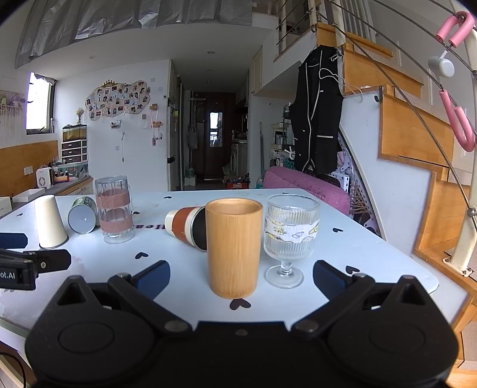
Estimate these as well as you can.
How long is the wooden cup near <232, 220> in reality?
Approximately 132 mm.
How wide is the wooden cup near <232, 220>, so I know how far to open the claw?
About 64 mm across.
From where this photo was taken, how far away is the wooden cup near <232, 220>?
It's about 238 mm away.
